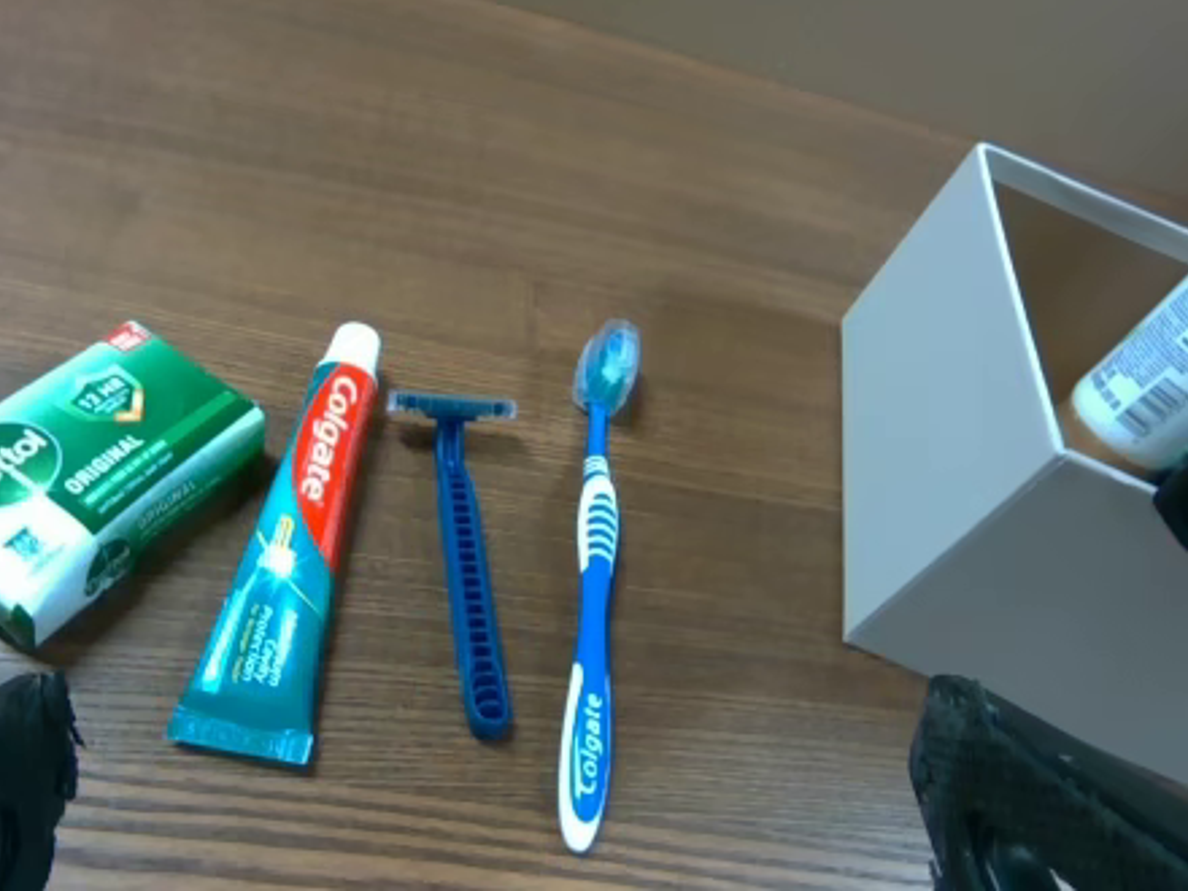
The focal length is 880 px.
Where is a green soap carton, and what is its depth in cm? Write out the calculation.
Pixel: (20, 511)
Edges: (9, 400), (135, 555)
Size in the image = sqrt((135 - 9)**2 + (555 - 400)**2) = 200 px
True size ~ 5.3 cm
Distance from the camera = focal length * true size / size in the image = 880 * 5.3 / 200 = 23.3 cm
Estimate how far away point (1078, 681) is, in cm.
27.3
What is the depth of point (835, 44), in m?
0.599
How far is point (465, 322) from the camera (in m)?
0.350
